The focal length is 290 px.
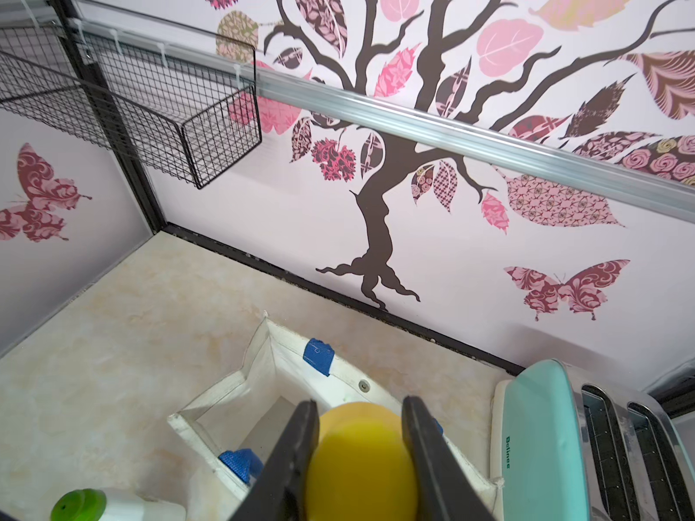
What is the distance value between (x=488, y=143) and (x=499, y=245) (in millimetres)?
199

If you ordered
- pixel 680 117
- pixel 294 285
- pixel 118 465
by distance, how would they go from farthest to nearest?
pixel 294 285 > pixel 118 465 > pixel 680 117

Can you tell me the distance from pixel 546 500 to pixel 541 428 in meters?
0.080

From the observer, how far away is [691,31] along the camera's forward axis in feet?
0.856

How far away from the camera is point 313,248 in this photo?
675mm

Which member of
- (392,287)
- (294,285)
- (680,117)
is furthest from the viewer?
(294,285)

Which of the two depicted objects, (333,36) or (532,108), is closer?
(532,108)

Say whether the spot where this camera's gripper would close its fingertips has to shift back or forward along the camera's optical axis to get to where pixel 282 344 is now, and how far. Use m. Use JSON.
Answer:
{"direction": "forward", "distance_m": 0.291}

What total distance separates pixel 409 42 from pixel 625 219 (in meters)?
0.383

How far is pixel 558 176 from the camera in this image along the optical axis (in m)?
0.355

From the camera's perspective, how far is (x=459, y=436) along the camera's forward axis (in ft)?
1.737

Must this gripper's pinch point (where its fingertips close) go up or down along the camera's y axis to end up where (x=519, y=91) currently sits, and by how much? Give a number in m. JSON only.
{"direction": "up", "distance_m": 0.244}

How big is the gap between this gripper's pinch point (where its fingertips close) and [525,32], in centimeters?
40.6

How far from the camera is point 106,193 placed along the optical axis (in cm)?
67.7

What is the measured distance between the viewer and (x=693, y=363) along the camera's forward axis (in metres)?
0.505

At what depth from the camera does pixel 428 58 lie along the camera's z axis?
1.187 feet

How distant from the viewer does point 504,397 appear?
1.781 ft

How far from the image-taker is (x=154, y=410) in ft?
1.706

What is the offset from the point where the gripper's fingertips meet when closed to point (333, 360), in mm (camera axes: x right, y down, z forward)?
(-21, 65, 266)

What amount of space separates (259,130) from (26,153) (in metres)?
0.428

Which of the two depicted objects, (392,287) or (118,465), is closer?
(118,465)

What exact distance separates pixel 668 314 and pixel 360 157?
580mm

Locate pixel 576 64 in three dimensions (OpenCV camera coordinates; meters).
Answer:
(0.259, -0.207, 0.310)

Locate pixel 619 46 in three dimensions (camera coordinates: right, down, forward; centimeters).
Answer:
(28.8, -21.1, 28.7)

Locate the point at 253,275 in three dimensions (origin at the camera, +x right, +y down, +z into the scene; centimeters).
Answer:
(-22.5, 3.3, 71.8)

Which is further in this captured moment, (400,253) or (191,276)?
(191,276)

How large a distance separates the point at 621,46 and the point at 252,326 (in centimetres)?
68.8
